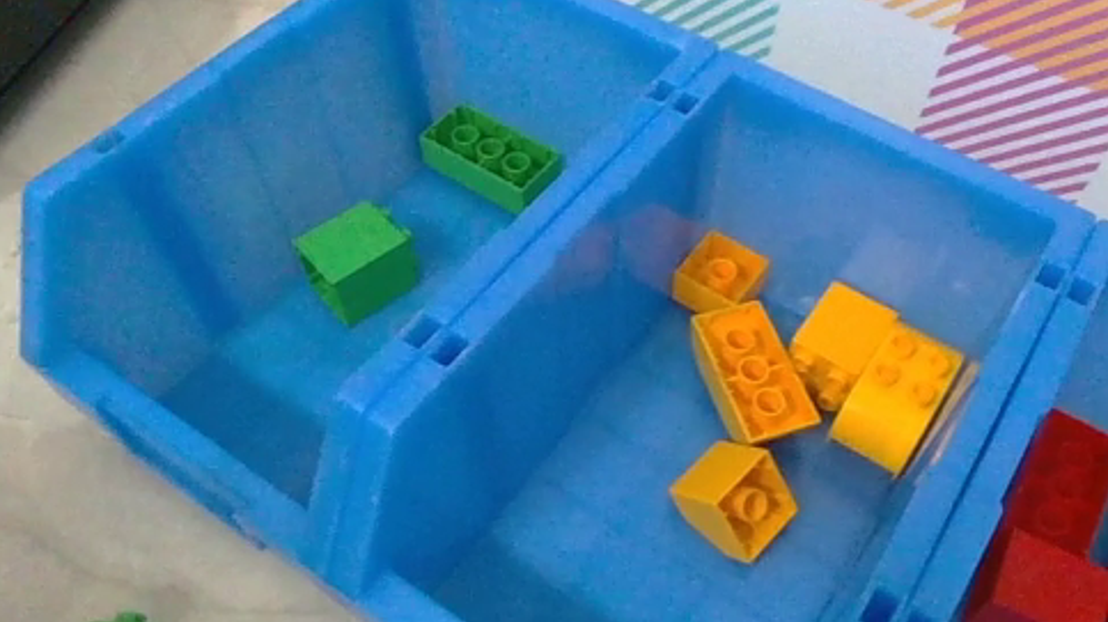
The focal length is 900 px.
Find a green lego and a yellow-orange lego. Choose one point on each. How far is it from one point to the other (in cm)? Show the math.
Green lego: pixel (473, 148), depth ≈ 44.3 cm
Yellow-orange lego: pixel (765, 405), depth ≈ 37.3 cm
Difference in the image plane ≈ 18.2 cm
Depth difference = 44.3 − 37.3 = 7.0 cm
Distance = √(difference in the image plane² + depth difference²) = √(18.2² + 7.0²) = 19.5 cm
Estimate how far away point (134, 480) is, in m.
0.362
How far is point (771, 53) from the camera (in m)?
0.484
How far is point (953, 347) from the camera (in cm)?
37.3
